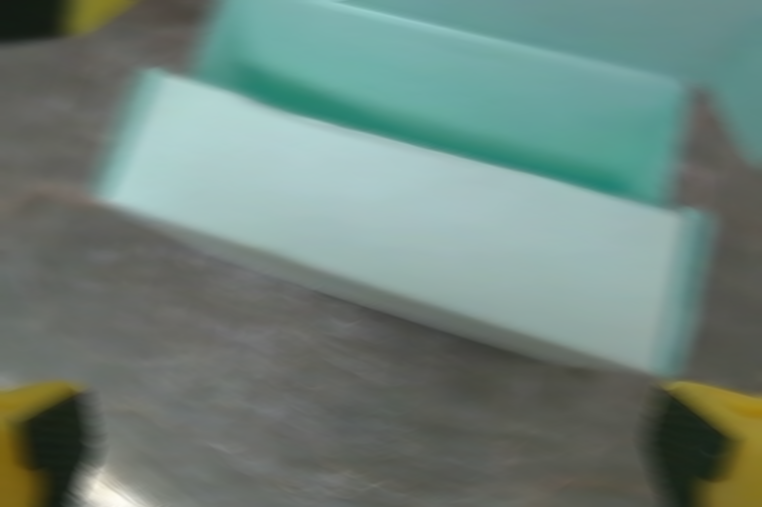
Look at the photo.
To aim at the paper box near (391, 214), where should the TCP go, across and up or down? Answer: right 0.6 centimeters and up 0.7 centimeters
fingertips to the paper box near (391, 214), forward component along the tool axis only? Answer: 5.6 centimeters
